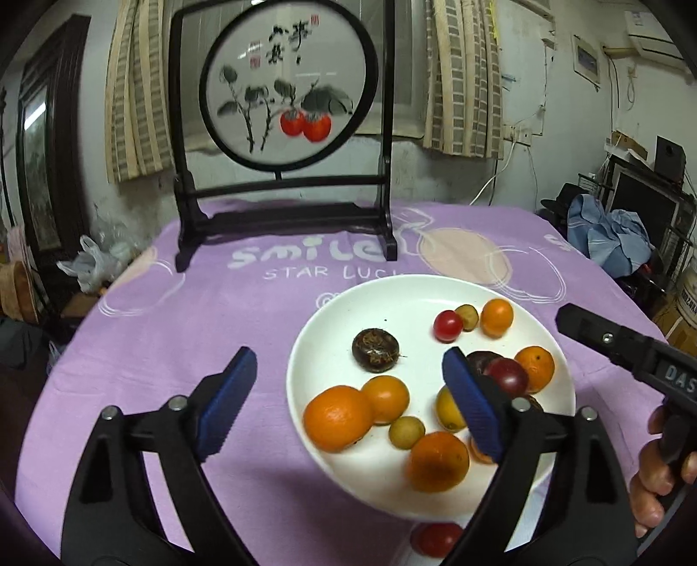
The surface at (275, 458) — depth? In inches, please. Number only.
6.3
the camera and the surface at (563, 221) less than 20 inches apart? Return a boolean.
false
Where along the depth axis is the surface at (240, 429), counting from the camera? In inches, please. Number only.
6.9
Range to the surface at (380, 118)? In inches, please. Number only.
35.4
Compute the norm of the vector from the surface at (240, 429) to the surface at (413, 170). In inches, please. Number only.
41.7
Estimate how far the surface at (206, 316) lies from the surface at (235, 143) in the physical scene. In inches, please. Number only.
11.1
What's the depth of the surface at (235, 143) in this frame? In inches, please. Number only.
14.7
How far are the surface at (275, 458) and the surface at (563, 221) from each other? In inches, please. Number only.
50.3
